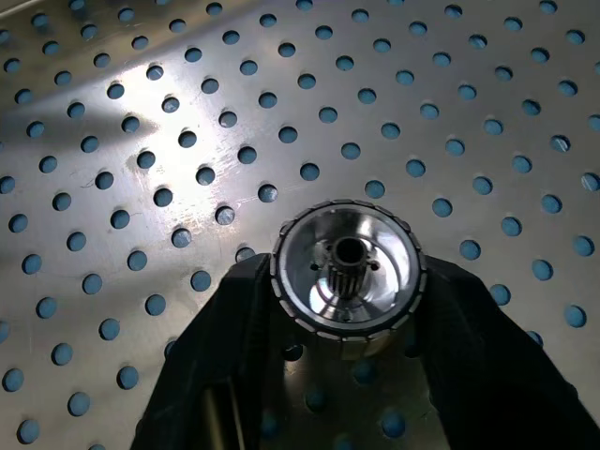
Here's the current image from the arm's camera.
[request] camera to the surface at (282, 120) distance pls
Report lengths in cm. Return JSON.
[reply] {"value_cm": 12.9}
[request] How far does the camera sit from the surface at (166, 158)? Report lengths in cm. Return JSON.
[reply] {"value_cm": 12.6}
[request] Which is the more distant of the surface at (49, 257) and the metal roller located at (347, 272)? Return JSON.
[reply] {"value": "surface at (49, 257)"}
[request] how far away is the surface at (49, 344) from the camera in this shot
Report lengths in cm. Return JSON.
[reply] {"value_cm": 11.0}
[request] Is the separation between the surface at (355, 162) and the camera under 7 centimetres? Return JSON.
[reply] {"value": false}
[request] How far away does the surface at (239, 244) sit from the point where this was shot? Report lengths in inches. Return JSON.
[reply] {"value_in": 4.6}
